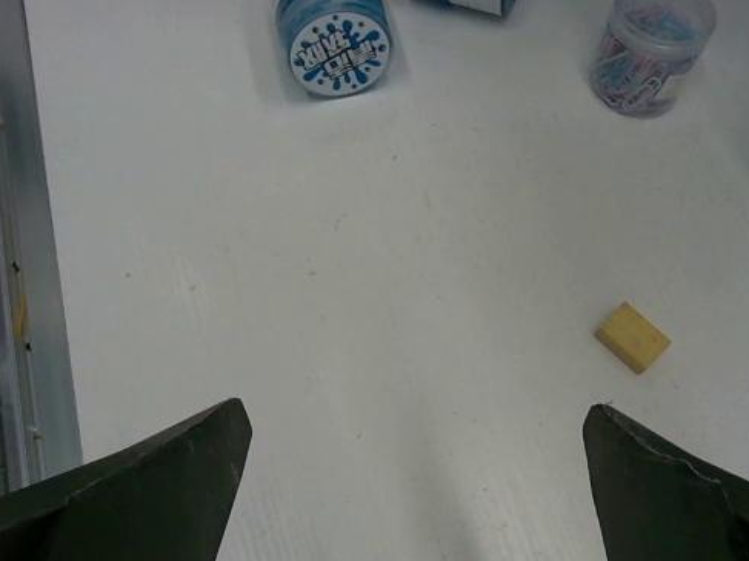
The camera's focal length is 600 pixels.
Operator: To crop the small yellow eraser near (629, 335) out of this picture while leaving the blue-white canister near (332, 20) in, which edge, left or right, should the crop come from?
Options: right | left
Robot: right
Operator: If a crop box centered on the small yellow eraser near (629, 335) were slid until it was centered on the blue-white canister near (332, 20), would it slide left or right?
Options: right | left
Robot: left
